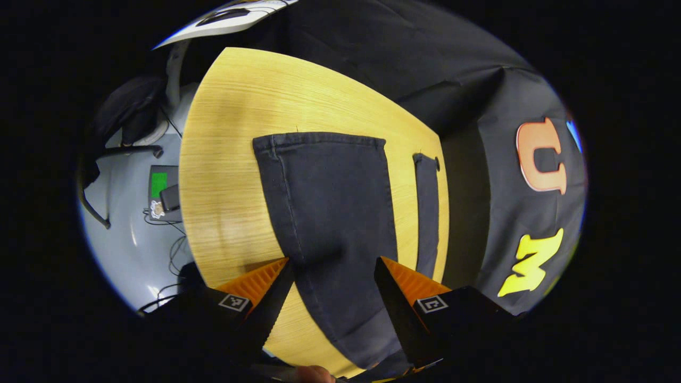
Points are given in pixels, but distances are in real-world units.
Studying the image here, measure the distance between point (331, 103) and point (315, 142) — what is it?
71mm

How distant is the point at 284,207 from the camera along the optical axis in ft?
0.426

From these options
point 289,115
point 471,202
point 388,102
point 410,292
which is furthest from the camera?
point 471,202

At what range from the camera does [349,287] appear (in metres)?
0.173

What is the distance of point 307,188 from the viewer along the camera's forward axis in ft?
0.461

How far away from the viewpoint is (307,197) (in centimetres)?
14.0

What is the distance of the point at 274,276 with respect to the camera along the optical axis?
0.308 feet

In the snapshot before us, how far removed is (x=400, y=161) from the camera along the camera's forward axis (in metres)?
0.280

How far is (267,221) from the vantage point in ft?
0.406

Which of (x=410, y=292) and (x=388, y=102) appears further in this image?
(x=388, y=102)

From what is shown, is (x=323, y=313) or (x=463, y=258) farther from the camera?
(x=463, y=258)

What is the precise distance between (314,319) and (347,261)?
93 millimetres

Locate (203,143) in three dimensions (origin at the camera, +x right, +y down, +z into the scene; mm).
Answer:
(-96, -41, 86)

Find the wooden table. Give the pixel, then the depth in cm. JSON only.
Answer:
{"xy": [229, 159], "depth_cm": 10.2}

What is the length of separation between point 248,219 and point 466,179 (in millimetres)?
768

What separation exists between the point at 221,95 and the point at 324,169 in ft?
0.406

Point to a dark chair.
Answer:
[130,106]

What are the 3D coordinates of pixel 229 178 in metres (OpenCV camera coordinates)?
(-0.078, -0.013, 0.103)

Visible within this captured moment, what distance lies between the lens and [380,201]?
22.0 cm
